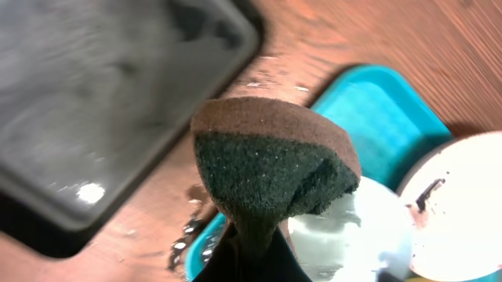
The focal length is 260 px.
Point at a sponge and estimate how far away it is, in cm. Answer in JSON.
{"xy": [278, 163], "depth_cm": 7.6}
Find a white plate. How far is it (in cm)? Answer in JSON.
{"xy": [457, 243], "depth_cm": 30.6}
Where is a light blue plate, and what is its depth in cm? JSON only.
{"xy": [370, 102], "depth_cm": 26.1}
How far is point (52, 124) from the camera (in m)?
0.220
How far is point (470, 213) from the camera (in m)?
0.296
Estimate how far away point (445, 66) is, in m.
0.268
